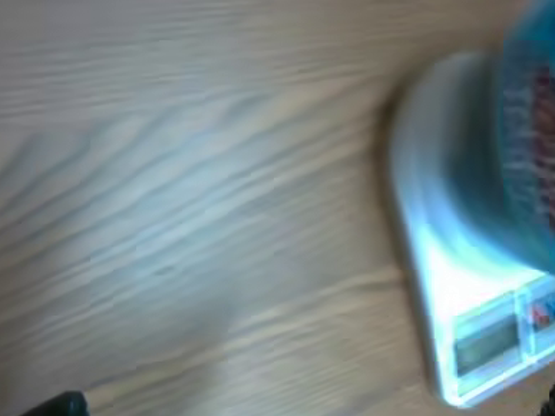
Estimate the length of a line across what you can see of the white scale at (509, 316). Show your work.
True span ≈ 21.0 cm
Edge pixels: (404, 99), (529, 374)
Span in the image = √((529 - 404)² + (374 - 99)²) = 302 px
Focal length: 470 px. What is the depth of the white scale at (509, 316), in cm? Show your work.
Distance = focal length × true span / span in the image = 470 × 21.0 / 302 = 32.7 cm
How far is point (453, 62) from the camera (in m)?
0.291
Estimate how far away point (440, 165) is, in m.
0.268
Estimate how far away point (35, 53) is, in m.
0.211
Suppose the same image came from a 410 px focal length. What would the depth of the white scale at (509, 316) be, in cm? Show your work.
Distance = focal length × true span / span in the image = 410 × 21.0 / 302 = 28.5 cm
